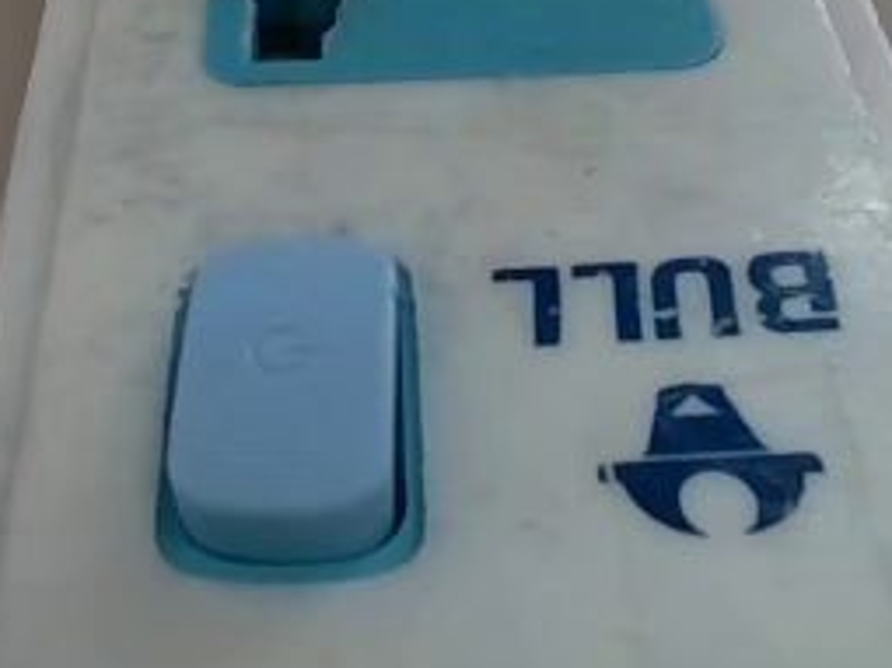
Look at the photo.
(1) From where this photo was taken, how far away is the blue end switch in centimeters? Tell me briefly.
Solution: Approximately 6.5 centimeters.
(2) Ignore everything else; how wide is the blue end switch in centimeters? Tell me briefly.
Solution: My estimate is 1.2 centimeters.
